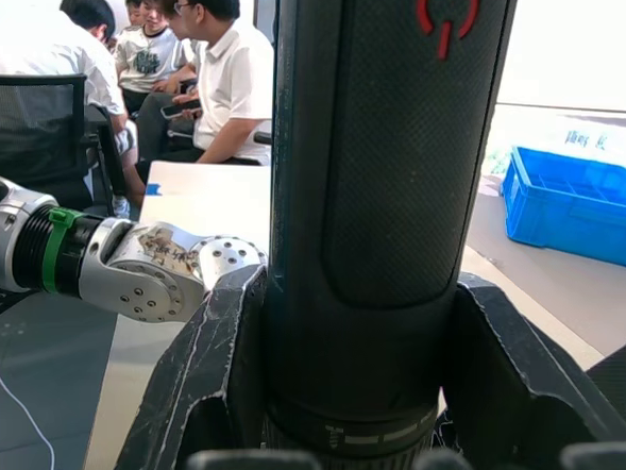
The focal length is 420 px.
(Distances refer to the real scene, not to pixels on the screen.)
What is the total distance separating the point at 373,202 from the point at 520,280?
17.90 inches

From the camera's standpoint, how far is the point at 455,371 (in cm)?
7.7

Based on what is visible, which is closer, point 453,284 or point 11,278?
point 453,284

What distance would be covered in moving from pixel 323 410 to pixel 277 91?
55 mm

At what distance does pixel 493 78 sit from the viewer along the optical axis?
0.196ft

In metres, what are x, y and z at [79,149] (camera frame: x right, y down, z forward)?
(-0.713, -0.261, 1.288)

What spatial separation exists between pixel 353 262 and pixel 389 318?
0.012 m

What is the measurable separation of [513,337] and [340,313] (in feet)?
0.088

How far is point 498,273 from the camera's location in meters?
0.463

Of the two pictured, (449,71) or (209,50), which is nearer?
(449,71)

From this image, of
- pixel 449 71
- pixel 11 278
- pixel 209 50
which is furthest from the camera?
pixel 209 50

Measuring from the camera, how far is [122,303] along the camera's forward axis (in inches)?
10.54

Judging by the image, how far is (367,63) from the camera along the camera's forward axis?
0.054m

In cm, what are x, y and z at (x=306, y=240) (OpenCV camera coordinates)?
(-0.1, 0.1, 6.4)

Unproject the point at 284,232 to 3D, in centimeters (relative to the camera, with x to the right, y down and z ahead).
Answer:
(-0.4, 0.0, 6.7)

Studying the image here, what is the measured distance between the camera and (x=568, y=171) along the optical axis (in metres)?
0.732

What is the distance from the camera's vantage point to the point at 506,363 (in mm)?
61

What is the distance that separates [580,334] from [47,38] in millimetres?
1615

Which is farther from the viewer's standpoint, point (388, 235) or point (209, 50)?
point (209, 50)

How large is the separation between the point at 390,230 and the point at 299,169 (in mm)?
16

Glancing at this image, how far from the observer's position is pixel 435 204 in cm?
6.2

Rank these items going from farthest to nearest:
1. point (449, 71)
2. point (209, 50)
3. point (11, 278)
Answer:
point (209, 50) → point (11, 278) → point (449, 71)

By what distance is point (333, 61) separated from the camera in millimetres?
55
